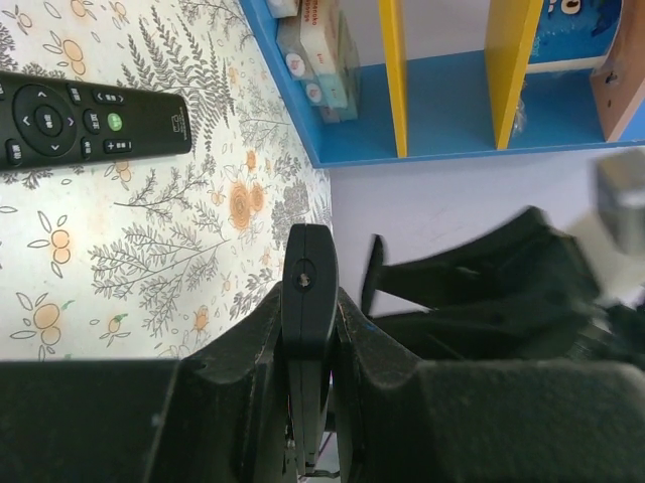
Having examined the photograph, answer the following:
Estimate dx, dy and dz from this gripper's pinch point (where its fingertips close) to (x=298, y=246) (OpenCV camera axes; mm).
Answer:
(-3, -18, -51)

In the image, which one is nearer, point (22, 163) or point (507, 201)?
point (22, 163)

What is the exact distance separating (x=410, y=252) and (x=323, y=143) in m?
0.279

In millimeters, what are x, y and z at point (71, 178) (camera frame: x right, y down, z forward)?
(-121, -33, 195)

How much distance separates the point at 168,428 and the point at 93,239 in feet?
0.673

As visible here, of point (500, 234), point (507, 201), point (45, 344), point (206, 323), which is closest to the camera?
point (45, 344)

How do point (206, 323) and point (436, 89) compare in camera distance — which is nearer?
point (206, 323)

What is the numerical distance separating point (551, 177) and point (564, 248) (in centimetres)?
52.3

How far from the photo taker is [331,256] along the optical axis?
97 mm

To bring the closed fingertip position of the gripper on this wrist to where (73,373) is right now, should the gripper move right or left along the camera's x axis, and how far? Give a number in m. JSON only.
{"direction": "left", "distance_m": 0.019}

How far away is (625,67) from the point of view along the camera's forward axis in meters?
0.440

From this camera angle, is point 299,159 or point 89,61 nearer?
point 89,61

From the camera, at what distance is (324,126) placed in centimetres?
62.3

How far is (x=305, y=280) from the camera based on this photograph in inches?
3.70

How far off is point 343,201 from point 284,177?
29.0cm

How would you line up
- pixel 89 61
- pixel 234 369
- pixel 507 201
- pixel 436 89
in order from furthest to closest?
pixel 507 201, pixel 436 89, pixel 89 61, pixel 234 369

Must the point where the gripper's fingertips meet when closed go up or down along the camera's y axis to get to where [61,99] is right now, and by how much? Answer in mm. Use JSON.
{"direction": "up", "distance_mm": 83}

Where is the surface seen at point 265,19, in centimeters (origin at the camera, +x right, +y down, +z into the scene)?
(-5.1, -23.6, 40.9)

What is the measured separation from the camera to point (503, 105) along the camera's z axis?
48.6 cm

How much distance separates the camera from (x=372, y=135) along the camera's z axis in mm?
604

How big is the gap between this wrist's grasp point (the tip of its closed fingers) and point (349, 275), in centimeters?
64.9

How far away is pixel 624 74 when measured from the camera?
446 millimetres

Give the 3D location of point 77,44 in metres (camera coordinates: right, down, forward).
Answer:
(-0.122, -0.103, 0.200)

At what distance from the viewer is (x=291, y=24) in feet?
1.419

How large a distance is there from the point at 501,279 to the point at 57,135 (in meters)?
0.263

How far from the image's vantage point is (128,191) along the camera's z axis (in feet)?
0.767

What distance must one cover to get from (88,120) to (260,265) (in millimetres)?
249
